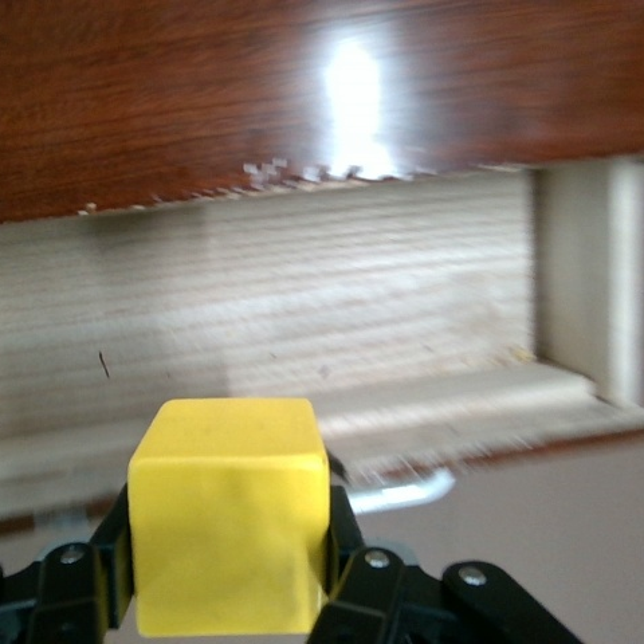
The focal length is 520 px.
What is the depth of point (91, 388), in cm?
26.0
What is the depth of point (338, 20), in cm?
16.6
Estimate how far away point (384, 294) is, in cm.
26.8
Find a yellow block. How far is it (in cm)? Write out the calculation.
Position in the image: (230, 472)
Opposite edges: (129, 517), (328, 517)
Size in pixels = 328 - 129 = 199 px
Physical size ≈ 5.0 cm
Distance = focal length · physical size / size in pixels = 520 · 5.0 / 199 = 13.1 cm
